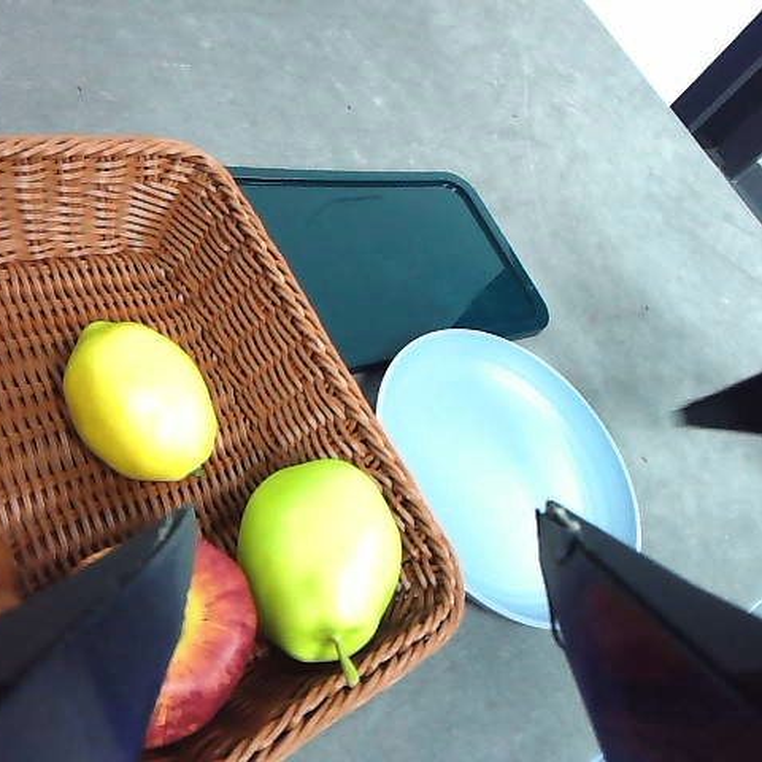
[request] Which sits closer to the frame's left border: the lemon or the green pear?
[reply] the lemon
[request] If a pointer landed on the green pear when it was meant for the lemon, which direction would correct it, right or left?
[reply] left
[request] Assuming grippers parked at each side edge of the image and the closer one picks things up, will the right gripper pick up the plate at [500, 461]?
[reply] yes
